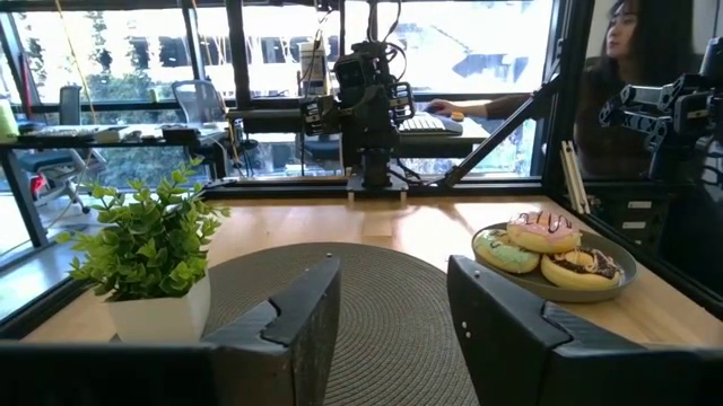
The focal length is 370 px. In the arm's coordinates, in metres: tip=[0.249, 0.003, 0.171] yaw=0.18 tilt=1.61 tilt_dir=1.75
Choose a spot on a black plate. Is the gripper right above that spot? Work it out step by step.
Black plate: at (556, 292)
Going straight down, the gripper lands: below the image
Error right in the image ≈ 0.198 m
Error up in the image ≈ 0.256 m
Image right, in the arm's axes = (cos(yaw), sin(yaw)) = (cos(0.18), sin(0.18)) = (0.984, 0.179)
Image up, in the arm's axes = (-sin(yaw), cos(yaw)) = (-0.179, 0.984)
Move = error right × image right + error up × image up = 0.198 × (0.984, 0.179) + 0.256 × (-0.179, 0.984) = (0.149, 0.287) m
Goal = tip + move = (0.249, 0.003) + (0.149, 0.287) = (0.398, 0.290) m
Distance to move = √(0.149² + 0.287²) = 0.323 m
Lined up (within 0.02 m)? 0.323 ≥ 0.02, so no
